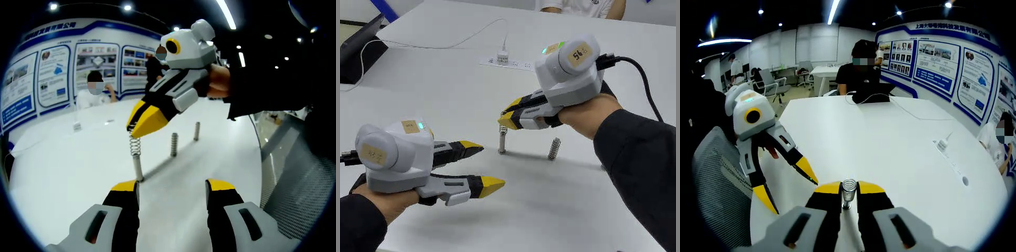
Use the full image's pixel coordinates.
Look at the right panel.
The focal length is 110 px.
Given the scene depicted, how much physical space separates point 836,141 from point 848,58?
4.54 m

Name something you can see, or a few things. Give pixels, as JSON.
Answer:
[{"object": "spring", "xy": [849, 191]}]

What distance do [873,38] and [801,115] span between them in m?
4.99

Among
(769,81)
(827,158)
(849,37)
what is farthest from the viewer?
(849,37)

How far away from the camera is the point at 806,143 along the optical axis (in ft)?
1.00

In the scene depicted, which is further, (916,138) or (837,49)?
(837,49)

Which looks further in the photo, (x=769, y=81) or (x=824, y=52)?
(x=824, y=52)

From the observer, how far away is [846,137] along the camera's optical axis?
33.9 centimetres

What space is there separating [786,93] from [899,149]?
3.88 m

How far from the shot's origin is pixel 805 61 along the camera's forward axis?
3280 millimetres

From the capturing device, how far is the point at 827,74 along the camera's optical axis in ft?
5.66

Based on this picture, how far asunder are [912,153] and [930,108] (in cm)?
57.2

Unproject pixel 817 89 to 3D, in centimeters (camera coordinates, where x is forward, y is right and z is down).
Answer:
(258.4, -82.5, -101.8)

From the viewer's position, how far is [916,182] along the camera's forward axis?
212 mm

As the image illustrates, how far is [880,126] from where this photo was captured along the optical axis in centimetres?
39.8

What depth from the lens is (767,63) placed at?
2.91 meters

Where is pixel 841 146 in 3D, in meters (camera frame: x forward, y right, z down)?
(0.304, -0.025, 0.046)

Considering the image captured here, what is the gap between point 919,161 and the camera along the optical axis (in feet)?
0.88
